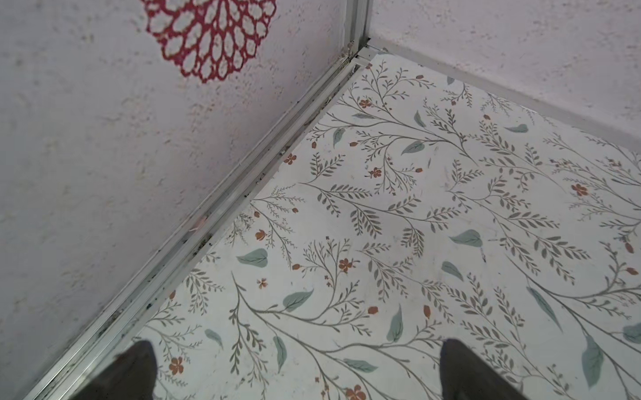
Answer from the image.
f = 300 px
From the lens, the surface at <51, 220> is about 9.4 inches away.
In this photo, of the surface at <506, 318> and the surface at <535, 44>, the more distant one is the surface at <535, 44>.
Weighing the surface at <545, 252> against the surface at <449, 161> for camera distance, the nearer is the surface at <545, 252>.
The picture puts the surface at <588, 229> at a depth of 13.1 inches.
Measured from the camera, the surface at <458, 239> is 12.9 inches away.
